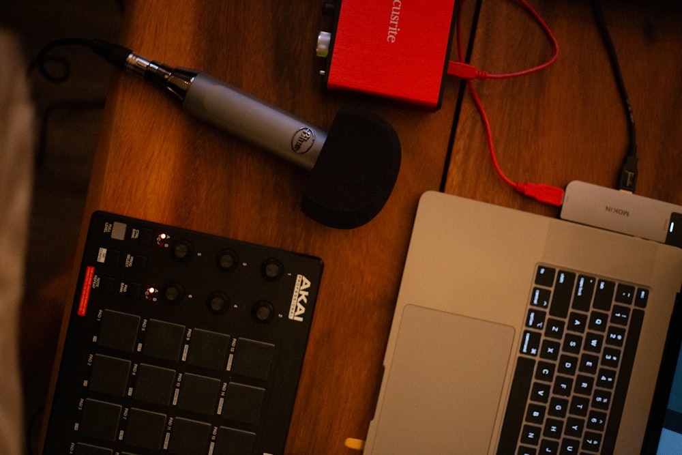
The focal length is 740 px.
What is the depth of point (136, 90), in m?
0.657
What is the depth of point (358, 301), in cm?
66.8
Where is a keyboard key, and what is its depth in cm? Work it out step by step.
Location: (562, 294)
Edges: (557, 316), (567, 271)
Size in the image = sqrt((567 - 557)**2 + (316 - 271)**2) = 46 px
Real size ~ 4.1 cm
Depth = focal length * real size / size in the image = 740 * 4.1 / 46 = 66.0 cm
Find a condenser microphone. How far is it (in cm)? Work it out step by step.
Location: (289, 138)
Edges: (93, 42), (390, 189)
Size in the image = sqrt((390 - 93)**2 + (189 - 42)**2) = 331 px
Real size ~ 28.0 cm
Depth = focal length * real size / size in the image = 740 * 28.0 / 331 = 62.6 cm
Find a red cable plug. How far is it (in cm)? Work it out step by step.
Location: (542, 192)
Edges: (514, 185), (562, 198)
Size in the image = sqrt((562 - 514)**2 + (198 - 185)**2) = 50 px
Real size ~ 4.5 cm
Depth = focal length * real size / size in the image = 740 * 4.5 / 50 = 66.6 cm
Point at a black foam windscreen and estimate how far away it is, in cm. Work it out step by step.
Location: (353, 170)
Edges: (329, 225), (378, 116)
Size in the image = sqrt((378 - 329)**2 + (225 - 116)**2) = 120 px
Real size ~ 10.0 cm
Depth = focal length * real size / size in the image = 740 * 10.0 / 120 = 61.7 cm
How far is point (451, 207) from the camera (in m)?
0.654
